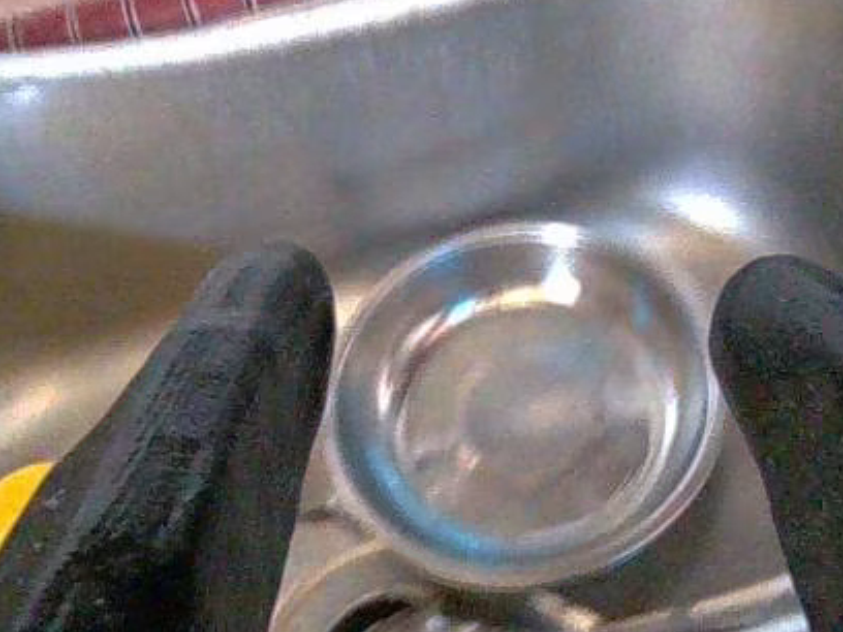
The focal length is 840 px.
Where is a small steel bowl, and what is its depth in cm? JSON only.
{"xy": [525, 401], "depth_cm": 31.3}
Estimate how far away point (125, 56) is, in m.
0.255
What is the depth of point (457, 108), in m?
0.290
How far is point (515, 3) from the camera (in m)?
0.262
